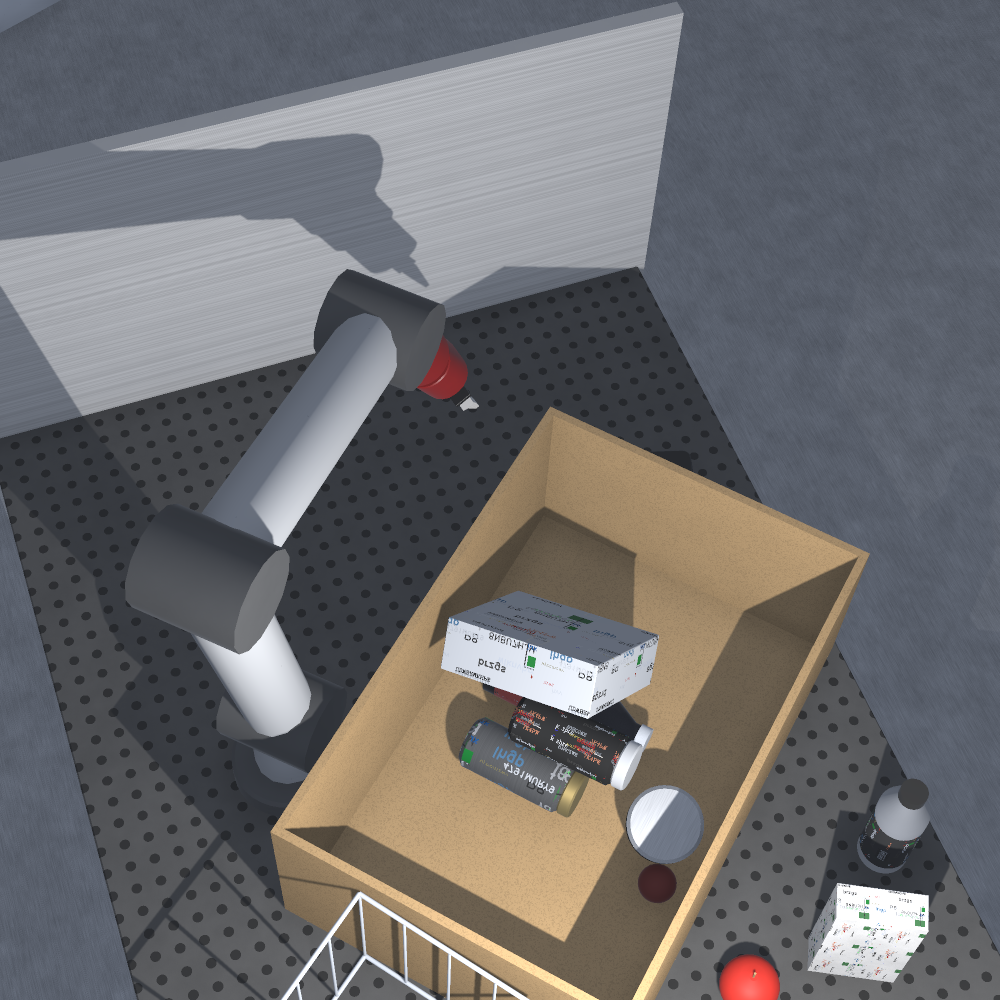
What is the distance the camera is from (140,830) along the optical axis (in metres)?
2.029

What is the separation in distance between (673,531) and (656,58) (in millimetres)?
567

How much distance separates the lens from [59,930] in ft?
8.975

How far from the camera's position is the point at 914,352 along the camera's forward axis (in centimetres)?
338.5

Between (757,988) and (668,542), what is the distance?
541mm

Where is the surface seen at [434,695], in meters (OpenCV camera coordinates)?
(-0.077, 0.230, 2.128)

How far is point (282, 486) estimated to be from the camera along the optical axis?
5.377ft

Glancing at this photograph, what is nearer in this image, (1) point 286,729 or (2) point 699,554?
(1) point 286,729

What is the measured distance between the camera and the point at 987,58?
3814mm

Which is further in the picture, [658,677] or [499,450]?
[499,450]

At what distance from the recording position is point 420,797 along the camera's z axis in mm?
2058

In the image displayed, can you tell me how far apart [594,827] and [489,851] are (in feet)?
0.402

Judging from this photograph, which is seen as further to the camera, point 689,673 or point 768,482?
point 768,482

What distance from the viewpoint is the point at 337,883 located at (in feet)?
5.971

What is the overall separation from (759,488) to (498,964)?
1593 millimetres

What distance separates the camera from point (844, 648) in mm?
3041

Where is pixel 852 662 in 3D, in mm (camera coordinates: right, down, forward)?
(591, 272, 3028)
